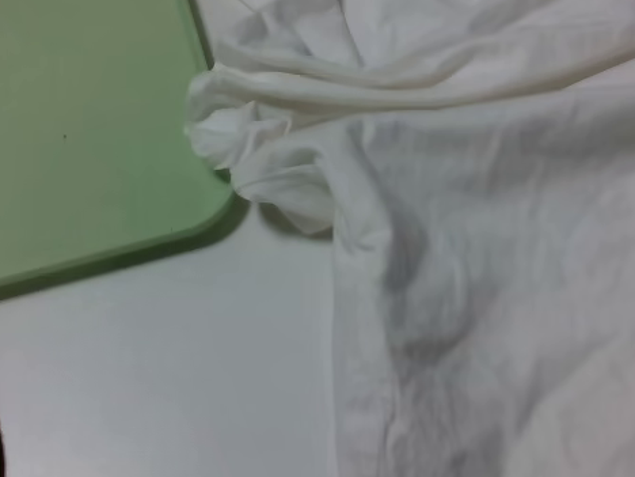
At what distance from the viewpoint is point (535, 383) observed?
37.1 cm

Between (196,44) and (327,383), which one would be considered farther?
(196,44)

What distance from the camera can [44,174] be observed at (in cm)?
43.5

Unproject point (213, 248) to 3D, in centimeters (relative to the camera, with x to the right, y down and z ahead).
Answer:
(-5.2, 0.5, 41.2)

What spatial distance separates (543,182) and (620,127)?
0.052 metres

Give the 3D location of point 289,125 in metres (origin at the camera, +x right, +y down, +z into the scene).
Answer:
(-0.015, -0.059, 0.430)

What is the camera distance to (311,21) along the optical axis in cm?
48.6

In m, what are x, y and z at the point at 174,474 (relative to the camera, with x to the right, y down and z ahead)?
(-0.061, 0.100, 0.356)

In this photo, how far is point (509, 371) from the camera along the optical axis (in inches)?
14.74

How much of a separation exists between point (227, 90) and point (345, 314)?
15.6cm

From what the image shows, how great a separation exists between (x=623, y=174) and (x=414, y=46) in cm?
13.4

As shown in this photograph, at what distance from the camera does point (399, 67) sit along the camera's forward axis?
1.519 feet

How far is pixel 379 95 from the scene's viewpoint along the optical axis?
1.467 ft

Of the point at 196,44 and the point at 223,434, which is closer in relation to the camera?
the point at 223,434

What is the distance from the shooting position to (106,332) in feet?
1.280

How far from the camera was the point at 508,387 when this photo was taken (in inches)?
14.58

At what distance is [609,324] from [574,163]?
88 millimetres

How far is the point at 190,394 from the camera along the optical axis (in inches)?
14.72

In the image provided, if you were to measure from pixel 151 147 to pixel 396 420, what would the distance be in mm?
197

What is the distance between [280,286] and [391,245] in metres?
0.068
